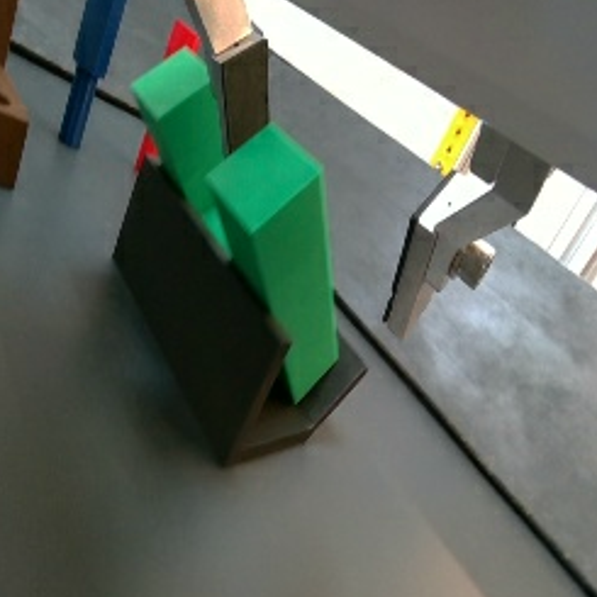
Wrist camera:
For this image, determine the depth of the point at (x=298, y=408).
20.1 cm

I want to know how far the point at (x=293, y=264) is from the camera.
14.3 cm

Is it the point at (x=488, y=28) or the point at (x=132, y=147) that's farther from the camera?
The point at (x=132, y=147)

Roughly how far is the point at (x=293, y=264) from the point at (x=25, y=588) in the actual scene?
10.4 cm

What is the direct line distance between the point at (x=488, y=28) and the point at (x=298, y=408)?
16.3 cm

